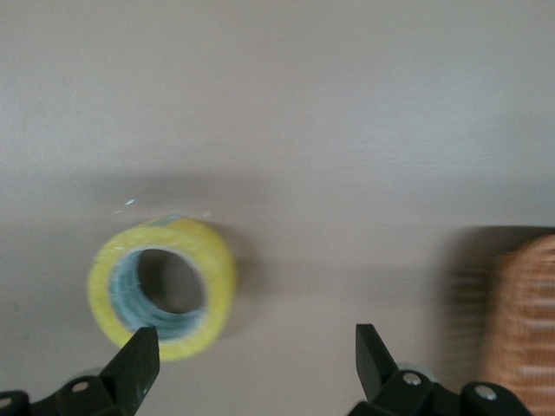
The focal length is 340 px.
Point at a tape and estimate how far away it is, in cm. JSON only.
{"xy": [122, 309], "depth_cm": 27.4}
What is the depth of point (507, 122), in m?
0.277
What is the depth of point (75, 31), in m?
0.272
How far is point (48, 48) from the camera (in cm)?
27.5
